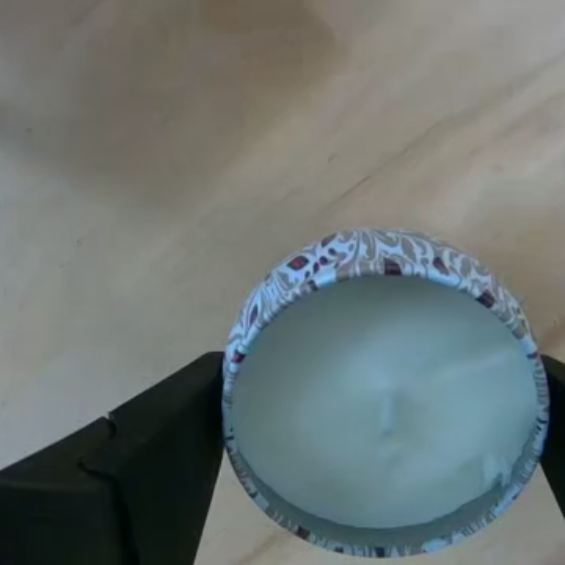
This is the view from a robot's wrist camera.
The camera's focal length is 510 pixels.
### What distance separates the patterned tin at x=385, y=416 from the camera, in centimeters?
Looks like 8.9 centimetres.

